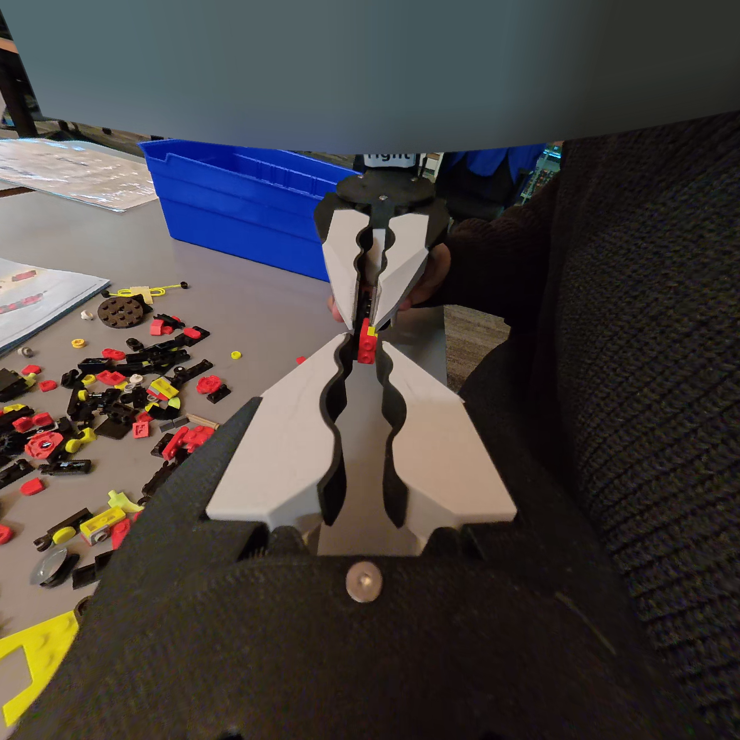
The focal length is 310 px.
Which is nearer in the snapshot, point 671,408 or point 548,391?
point 671,408

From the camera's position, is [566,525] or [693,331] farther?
[693,331]

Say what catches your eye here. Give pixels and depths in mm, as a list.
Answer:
- round black studded plate [122, 312]: 275 mm
- black knitted sweater [640, 360]: 120 mm
- stapled paper instruction booklet [36, 296]: 271 mm
- flat grey worktop [248, 288]: 363 mm
- deep blue plastic bin [240, 208]: 366 mm

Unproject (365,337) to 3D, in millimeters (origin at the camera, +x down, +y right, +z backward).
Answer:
(-15, -2, -147)

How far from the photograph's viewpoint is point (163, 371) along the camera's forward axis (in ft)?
0.800

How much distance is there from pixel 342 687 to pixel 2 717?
0.564ft

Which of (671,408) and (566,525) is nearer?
(566,525)

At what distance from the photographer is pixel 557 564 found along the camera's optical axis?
0.185 ft

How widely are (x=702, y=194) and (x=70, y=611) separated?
12.00 inches

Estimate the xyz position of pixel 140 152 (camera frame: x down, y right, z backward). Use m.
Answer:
(-1.988, -2.105, -2.842)

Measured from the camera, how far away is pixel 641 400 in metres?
0.116

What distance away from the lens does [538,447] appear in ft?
0.667

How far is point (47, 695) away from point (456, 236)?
37.1 cm

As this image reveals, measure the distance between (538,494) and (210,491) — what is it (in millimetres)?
72

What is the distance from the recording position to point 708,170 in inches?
4.40

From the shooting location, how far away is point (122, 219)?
1.365 ft

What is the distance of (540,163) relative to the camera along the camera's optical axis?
397.2 cm

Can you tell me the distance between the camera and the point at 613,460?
120 mm
